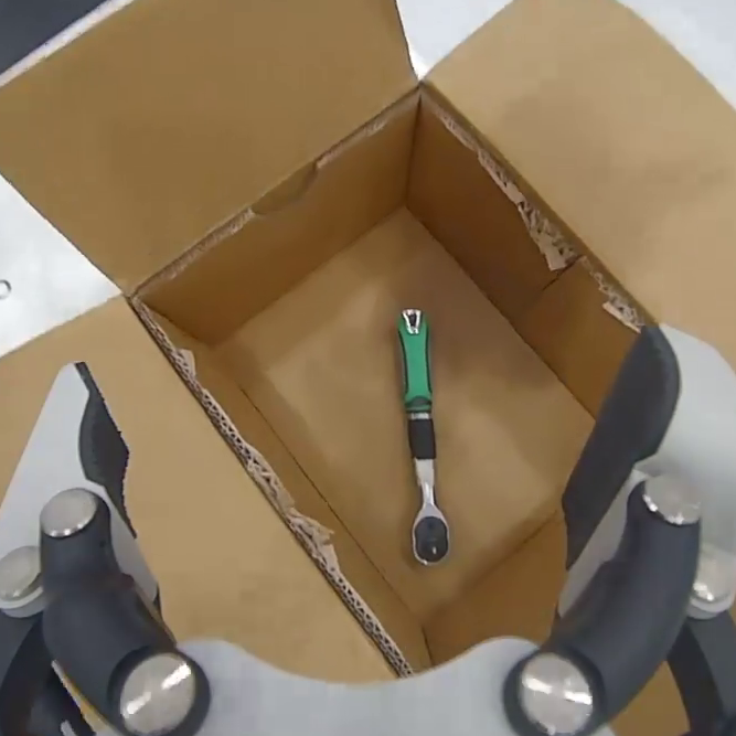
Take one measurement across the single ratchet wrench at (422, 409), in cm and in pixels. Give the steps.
Actual span ≈ 19.3 cm
Edge pixels: (415, 309), (433, 565)
Apparent span = √((433 - 415)² + (565 - 309)²) = 257 px
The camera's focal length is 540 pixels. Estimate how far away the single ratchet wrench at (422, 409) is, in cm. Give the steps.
Distance from the camera = focal length × actual span / apparent span = 540 × 19.3 / 257 = 40.6 cm
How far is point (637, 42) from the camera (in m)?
0.32
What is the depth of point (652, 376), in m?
0.09
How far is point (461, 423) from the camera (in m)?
0.44
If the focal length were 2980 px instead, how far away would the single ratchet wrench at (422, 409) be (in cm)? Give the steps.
Distance from the camera = focal length × actual span / apparent span = 2980 × 19.3 / 257 = 223.8 cm
